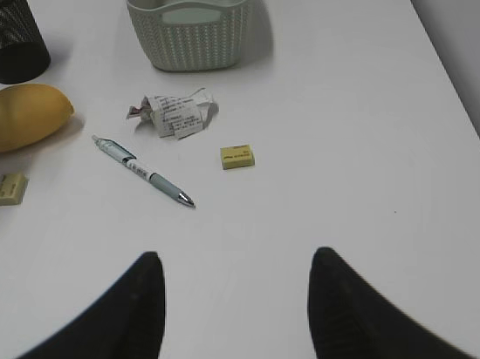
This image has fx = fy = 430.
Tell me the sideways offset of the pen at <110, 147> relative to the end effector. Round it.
Left: 13 cm
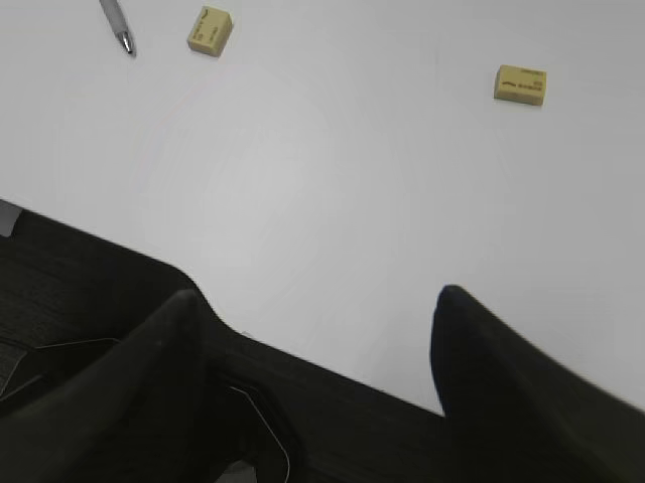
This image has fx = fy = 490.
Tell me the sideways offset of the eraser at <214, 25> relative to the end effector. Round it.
Left: 7 cm
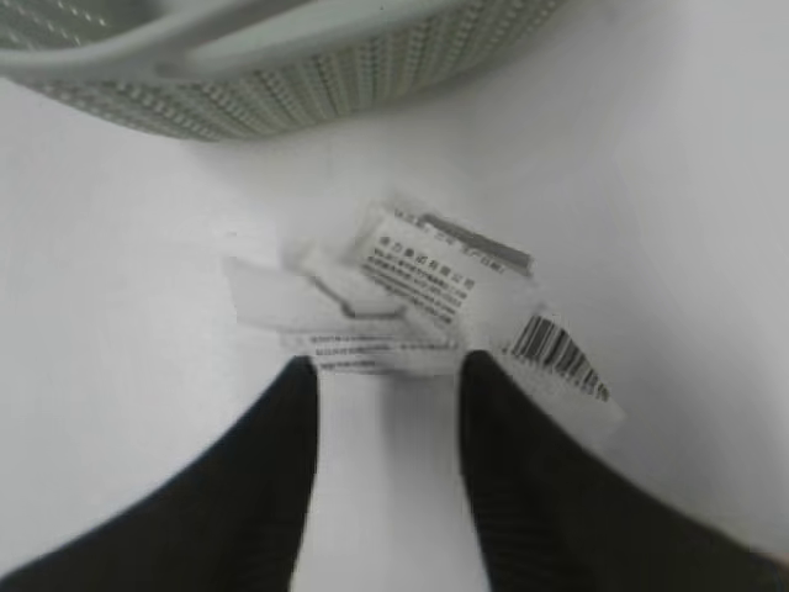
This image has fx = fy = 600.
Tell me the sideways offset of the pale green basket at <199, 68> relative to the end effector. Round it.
Left: 3 cm
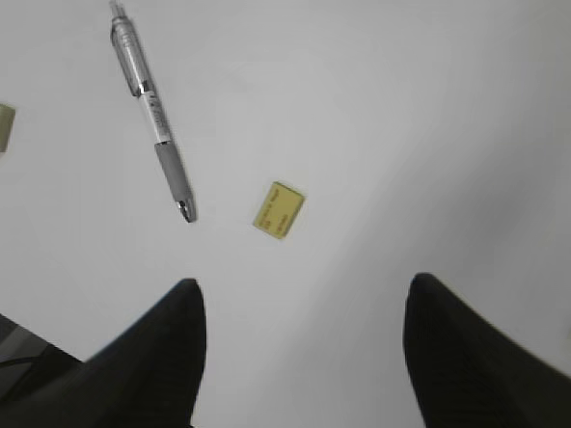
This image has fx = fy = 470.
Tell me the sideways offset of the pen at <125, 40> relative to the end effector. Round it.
Left: 11 cm
